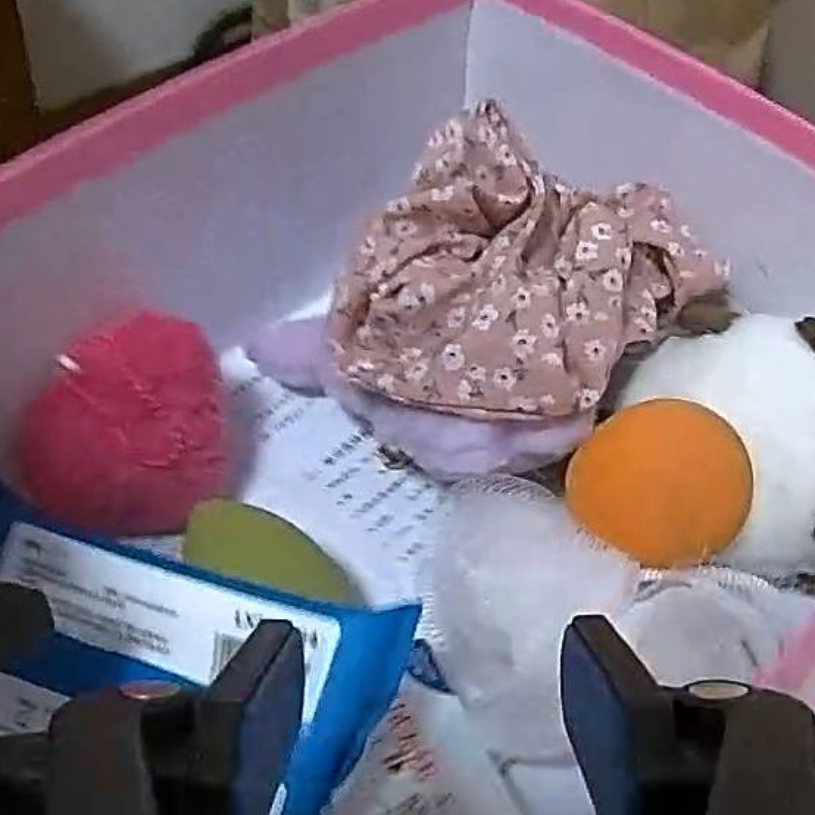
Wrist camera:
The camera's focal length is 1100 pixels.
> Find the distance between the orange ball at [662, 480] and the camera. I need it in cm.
Roughly 24.7 cm.
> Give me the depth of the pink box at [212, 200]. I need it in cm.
About 30.8 cm from the camera.
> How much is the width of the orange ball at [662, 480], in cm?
4.2 cm, roughly.
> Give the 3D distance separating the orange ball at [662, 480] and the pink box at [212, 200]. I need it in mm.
I get 151 mm.
